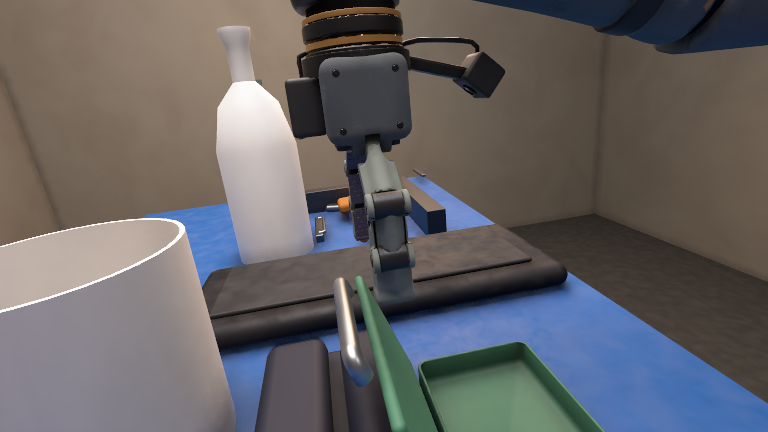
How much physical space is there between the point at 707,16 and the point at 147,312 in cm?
39.9

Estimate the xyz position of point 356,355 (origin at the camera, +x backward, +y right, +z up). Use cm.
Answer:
(-21.7, -1.6, -7.9)

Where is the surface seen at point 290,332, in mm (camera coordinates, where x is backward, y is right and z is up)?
(-496, -121, -150)

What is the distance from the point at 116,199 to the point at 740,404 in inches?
106.27

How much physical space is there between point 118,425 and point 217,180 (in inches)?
88.77

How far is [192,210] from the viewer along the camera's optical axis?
1236mm

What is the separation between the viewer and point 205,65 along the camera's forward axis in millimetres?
2143

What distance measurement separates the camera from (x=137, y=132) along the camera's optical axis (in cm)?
217.6

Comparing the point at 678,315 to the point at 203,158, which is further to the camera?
the point at 203,158

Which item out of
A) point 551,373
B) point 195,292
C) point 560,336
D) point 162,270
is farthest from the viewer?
point 560,336

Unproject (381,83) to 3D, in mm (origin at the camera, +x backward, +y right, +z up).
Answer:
(-220, -1, 76)

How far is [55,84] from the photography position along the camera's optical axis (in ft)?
6.699

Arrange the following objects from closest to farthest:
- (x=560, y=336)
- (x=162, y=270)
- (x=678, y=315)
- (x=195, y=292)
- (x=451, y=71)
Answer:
(x=451, y=71) → (x=162, y=270) → (x=195, y=292) → (x=560, y=336) → (x=678, y=315)

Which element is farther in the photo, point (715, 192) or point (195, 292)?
point (715, 192)

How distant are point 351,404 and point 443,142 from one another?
2328 mm

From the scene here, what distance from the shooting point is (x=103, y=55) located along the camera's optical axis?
6.706 ft

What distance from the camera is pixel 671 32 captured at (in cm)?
22.8

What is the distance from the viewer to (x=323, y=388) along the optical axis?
1.133 ft

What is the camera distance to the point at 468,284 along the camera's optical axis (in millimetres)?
532

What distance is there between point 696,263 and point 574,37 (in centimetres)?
152.9

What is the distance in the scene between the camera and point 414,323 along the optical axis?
1.676 ft

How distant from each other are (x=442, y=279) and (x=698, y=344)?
1471mm

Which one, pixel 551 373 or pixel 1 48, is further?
pixel 1 48
